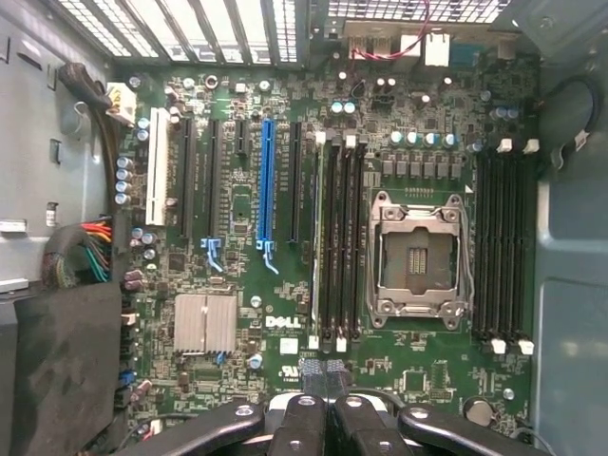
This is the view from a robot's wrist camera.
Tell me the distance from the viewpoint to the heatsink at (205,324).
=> 11.0 inches.
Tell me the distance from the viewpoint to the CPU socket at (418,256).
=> 11.3 inches.
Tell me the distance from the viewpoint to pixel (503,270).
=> 11.2 inches.
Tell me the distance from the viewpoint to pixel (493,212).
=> 11.3 inches.
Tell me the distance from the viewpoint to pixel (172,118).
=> 11.0 inches.
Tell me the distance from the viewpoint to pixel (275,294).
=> 11.4 inches.
